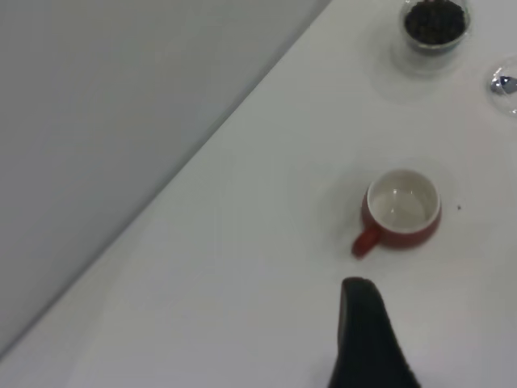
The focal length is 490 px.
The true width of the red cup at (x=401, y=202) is 9.0 cm.
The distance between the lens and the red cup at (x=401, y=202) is 62.8 cm.
